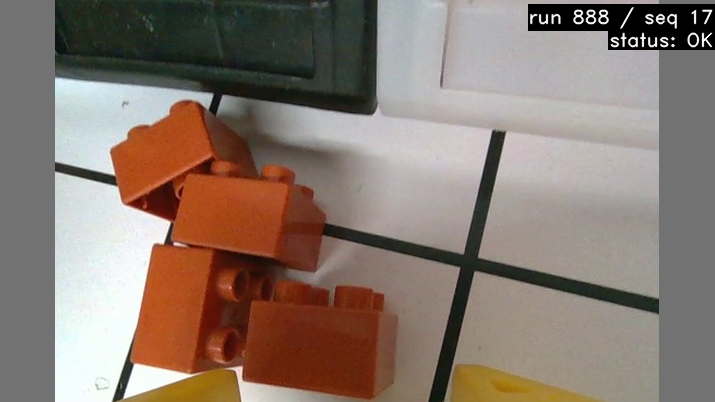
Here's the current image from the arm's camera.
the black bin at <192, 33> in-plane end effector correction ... left 4 centimeters; up 7 centimeters
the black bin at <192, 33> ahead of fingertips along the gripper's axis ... 6 centimeters
